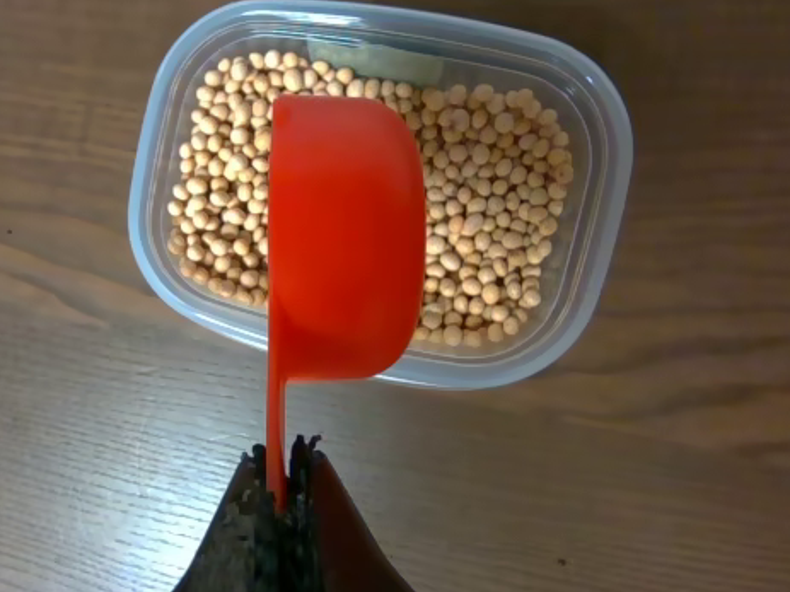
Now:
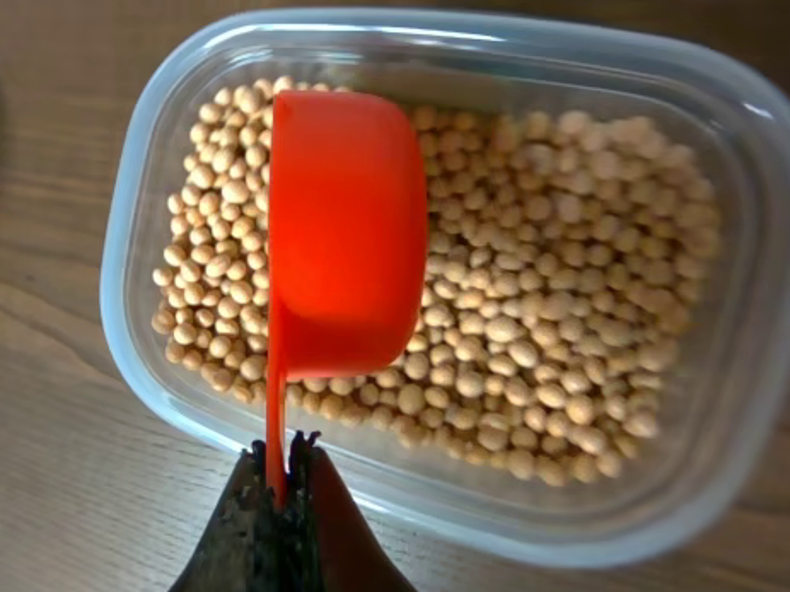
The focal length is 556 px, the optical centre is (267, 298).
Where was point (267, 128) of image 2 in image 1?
[257, 91]
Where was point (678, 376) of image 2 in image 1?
[550, 265]
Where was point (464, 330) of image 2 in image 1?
hidden
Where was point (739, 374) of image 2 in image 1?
[587, 252]
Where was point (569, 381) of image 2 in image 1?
[482, 275]
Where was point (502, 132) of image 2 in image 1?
[432, 98]
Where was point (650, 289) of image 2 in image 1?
[533, 207]
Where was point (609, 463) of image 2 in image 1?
[510, 325]
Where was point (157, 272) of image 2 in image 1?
[172, 204]
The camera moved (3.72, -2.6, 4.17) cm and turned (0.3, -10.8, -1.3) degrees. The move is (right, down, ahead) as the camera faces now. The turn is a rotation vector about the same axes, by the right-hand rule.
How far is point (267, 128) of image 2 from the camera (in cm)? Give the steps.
Match in image 1: (257, 91)
Lens distortion: small
Without the rotation = (257, 91) rotated by (-0.3, 10.8, 1.3) degrees = (367, 92)
Shift in x = 367 - 267 = 100 px
Pixels from centre = 367 - 267 = 100 px
Depth = (focal length × move right - pixels from centre × move ahead) / shift = (556 × 3.72 - 100 × 4.17) / 100 = (2068.32 - 417) / 100 = 1651.32 / 100 = 16.5 cm
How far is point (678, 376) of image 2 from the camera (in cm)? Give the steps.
Match in image 1: (550, 265)
Lens distortion: small
Without the rotation = (550, 265) rotated by (-0.3, 10.8, 1.3) degrees = (699, 272)
Shift in y = 272 - 376 = -104 px
Pixels from centre = 272 - 298 = -26 px
Depth = (focal length × move down - pixels from centre × move ahead) / shift = (556 × (-2.6) - (-26) × 4.17) / (-104) = (-1445.6 - (-108.42)) / (-104) = -1337.18 / (-104) = 12.9 cm
